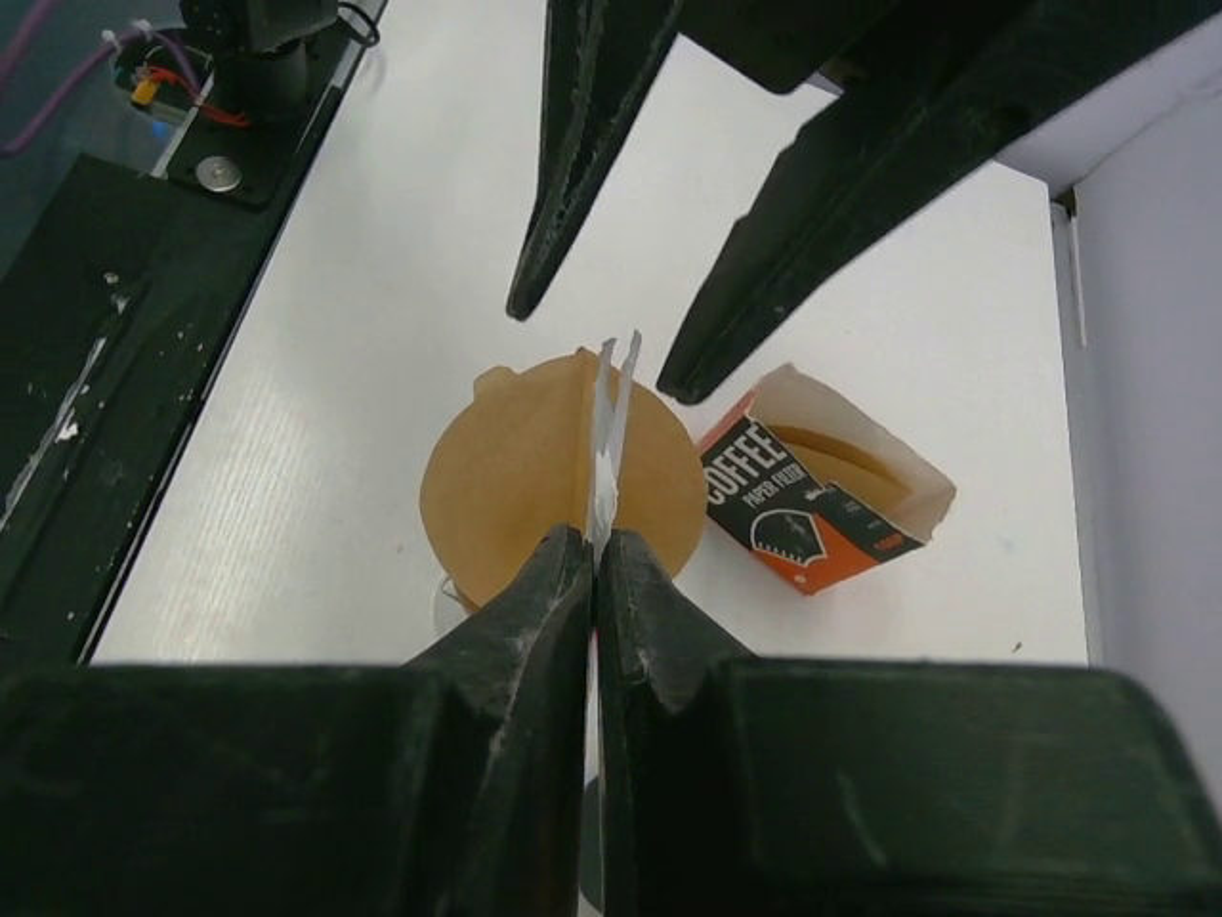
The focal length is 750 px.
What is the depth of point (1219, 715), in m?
0.546
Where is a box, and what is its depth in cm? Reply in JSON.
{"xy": [812, 486], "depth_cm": 44.7}
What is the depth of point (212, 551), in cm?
45.1
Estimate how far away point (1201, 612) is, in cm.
57.8
